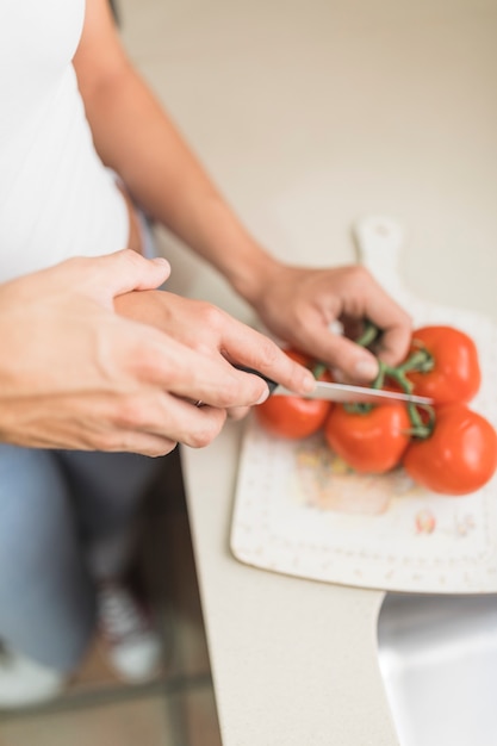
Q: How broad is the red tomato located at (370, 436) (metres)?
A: 0.073 metres.
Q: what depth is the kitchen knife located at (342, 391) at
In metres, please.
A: 0.964 metres.
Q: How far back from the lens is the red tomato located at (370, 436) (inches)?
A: 37.5 inches.
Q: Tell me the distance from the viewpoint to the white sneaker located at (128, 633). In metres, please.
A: 1.587 metres.
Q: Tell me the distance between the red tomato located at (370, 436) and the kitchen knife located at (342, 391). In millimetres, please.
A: 46 millimetres.
